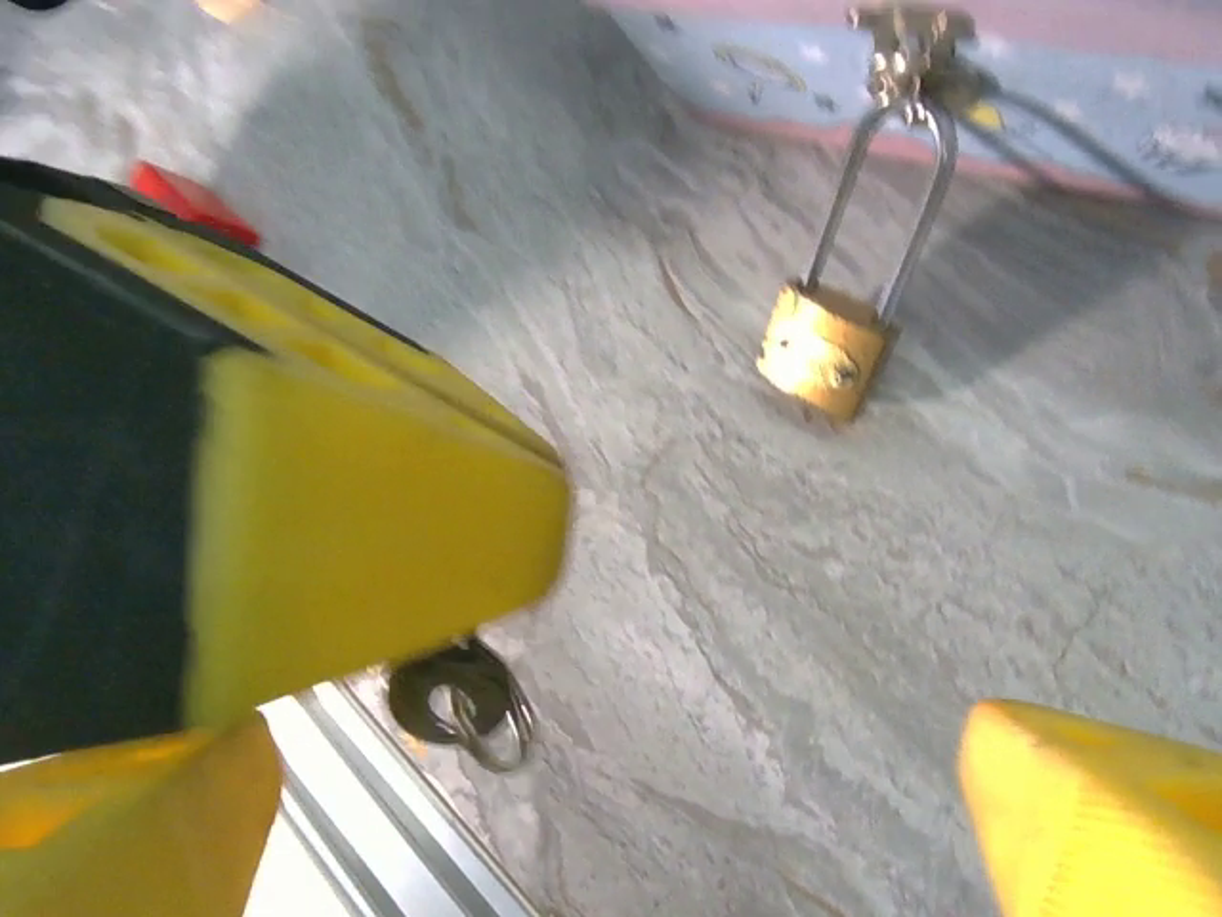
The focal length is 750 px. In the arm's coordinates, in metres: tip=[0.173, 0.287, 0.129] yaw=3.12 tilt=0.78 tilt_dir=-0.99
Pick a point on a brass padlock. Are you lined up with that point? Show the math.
Brass padlock: at (825, 350)
Where the gripper would land if lowered vertically: (835, 658)
Error right in the picture ≈ 0.006 m
Error up in the picture ≈ 0.075 m
Picture right, in the arm's axes = (cos(yaw), sin(yaw)) = (cos(3.12), sin(3.12)) = (-1.000, 0.022)
Picture up, in the arm's axes = (-sin(yaw), cos(yaw)) = (-0.022, -1.000)
Move = error right × picture right + error up × picture up = 0.006 × (-1.000, 0.022) + 0.075 × (-0.022, -1.000) = (-0.008, -0.075) m
Goal = tip + move = (0.173, 0.287) + (-0.008, -0.075) = (0.165, 0.212) m
Distance to move = √((-0.008)² + (-0.075)²) = 0.075 m
Lined up (within 0.02 m)? 0.075 ≥ 0.02, so no
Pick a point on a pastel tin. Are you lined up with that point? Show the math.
Pastel tin: at (1070, 77)
Where the gripper would land if lowered vertically: (835, 658)
Error right in the picture ≈ 0.060 m
Error up in the picture ≈ 0.108 m
Picture right, in the arm's axes = (cos(yaw), sin(yaw)) = (cos(3.12), sin(3.12)) = (-1.000, 0.022)
Picture up, in the arm's axes = (-sin(yaw), cos(yaw)) = (-0.022, -1.000)
Move = error right × picture right + error up × picture up = 0.060 × (-1.000, 0.022) + 0.108 × (-0.022, -1.000) = (-0.062, -0.107) m
Goal = tip + move = (0.173, 0.287) + (-0.062, -0.107) = (0.111, 0.180) m
Distance to move = √((-0.062)² + (-0.107)²) = 0.124 m
Lined up (within 0.02 m)? 0.124 ≥ 0.02, so no
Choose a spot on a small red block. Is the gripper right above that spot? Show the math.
Small red block: at (191, 197)
Where the gripper would land if lowered vertically: (835, 658)
Error right in the picture ≈ -0.261 m
Error up in the picture ≈ 0.185 m
Picture right, in the arm's axes = (cos(yaw), sin(yaw)) = (cos(3.12), sin(3.12)) = (-1.000, 0.022)
Picture up, in the arm's axes = (-sin(yaw), cos(yaw)) = (-0.022, -1.000)
Move = error right × picture right + error up × picture up = -0.261 × (-1.000, 0.022) + 0.185 × (-0.022, -1.000) = (0.257, -0.191) m
Goal = tip + move = (0.173, 0.287) + (0.257, -0.191) = (0.430, 0.096) m
Distance to move = √(0.257² + (-0.191)²) = 0.320 m
Lined up (within 0.02 m)? 0.320 ≥ 0.02, so no
